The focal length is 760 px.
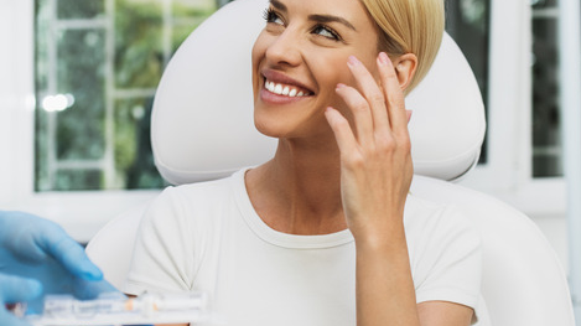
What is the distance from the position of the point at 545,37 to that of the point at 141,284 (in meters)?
1.67

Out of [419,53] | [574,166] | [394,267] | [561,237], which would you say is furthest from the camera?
[561,237]

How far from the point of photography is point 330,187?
109cm

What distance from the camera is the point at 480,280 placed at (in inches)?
41.0

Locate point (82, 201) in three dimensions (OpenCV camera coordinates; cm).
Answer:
(-56, 10, 202)

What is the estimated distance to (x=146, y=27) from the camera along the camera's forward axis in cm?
214

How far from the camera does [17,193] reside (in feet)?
6.53

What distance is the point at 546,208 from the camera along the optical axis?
1934mm

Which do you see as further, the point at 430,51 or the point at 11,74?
the point at 11,74

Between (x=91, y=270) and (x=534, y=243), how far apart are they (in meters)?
0.66

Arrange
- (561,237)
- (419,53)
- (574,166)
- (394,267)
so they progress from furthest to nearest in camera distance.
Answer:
(561,237) > (574,166) > (419,53) > (394,267)

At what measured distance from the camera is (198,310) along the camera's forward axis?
614 millimetres

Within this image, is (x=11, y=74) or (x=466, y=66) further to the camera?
(x=11, y=74)

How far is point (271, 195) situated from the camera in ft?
3.59

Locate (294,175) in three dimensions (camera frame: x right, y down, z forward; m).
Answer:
(0.01, 0.02, 1.08)

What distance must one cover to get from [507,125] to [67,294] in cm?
148

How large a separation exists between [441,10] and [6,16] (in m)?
1.29

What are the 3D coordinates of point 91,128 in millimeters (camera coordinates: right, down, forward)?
(-570, -99, 2168)

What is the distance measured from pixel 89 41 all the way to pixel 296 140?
125 centimetres

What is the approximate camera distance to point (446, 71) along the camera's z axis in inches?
47.1

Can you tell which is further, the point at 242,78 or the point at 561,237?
the point at 561,237

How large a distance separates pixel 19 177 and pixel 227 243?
44.8 inches

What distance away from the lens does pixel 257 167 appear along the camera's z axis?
1.15m
